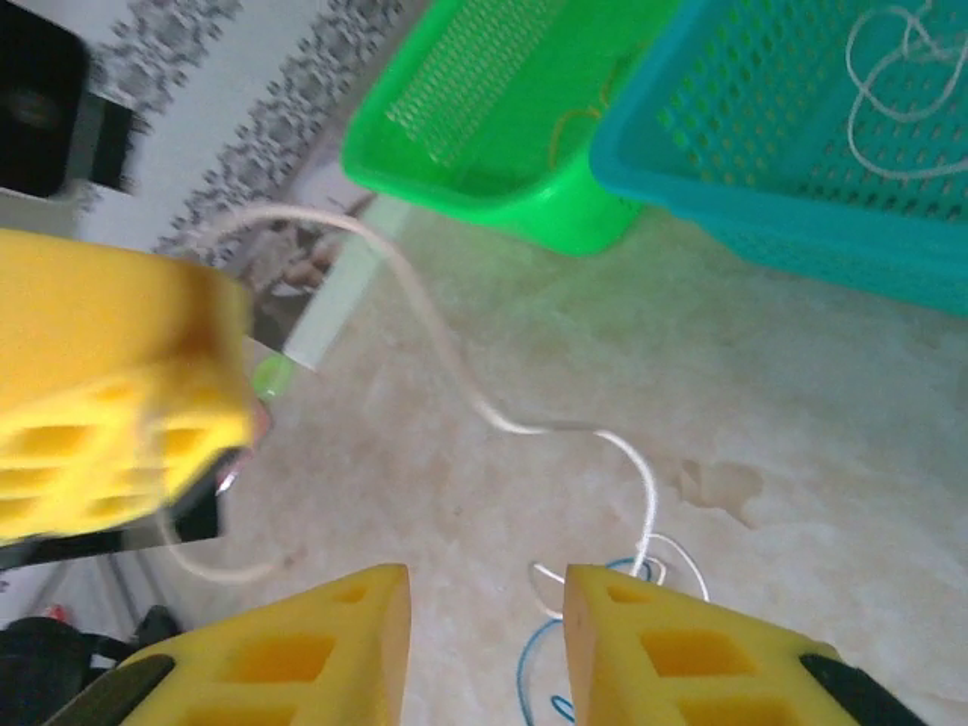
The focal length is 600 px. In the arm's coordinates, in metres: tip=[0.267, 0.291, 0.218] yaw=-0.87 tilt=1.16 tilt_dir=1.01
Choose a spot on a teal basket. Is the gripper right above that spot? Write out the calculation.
Teal basket: at (723, 132)
Where the gripper would land: (785, 703)
Offset right in the picture ~ 0.055 m, after correcting for the viewing angle (in raw pixels, the point is left of the landing spot)
Offset up in the picture ~ 0.249 m
Picture right, in the arm's axes = (cos(yaw), sin(yaw)) = (cos(-0.87), sin(-0.87)) = (0.645, -0.764)
Picture up, in the arm's axes = (-sin(yaw), cos(yaw)) = (0.764, 0.645)
Move = offset right * picture right + offset up * picture up = 0.055 * (0.645, -0.764) + 0.249 * (0.764, 0.645) = (0.226, 0.119) m
New position = tip + move = (0.267, 0.291) + (0.226, 0.119) = (0.493, 0.410) m
Length of the move = sqrt(0.226**2 + 0.119**2) = 0.255 m
Lined up (within 0.02 m)? 0.255 >= 0.02, so no
